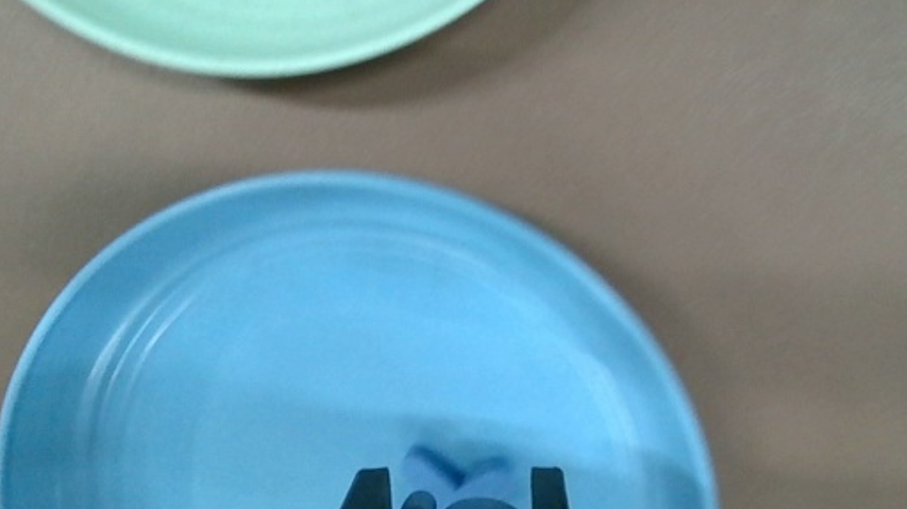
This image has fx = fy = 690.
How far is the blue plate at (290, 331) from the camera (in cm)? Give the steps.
True span: about 18.6 cm
Opposite edges: (0, 425), (661, 355)
Span in the image = sqrt((661 - 0)^2 + (425 - 355)^2) = 665 px
Distance from the camera = focal length * true span / span in the image = 690 * 18.6 / 665 = 19.3 cm
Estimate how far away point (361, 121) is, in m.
0.199
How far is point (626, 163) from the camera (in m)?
0.195
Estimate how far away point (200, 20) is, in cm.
18.3
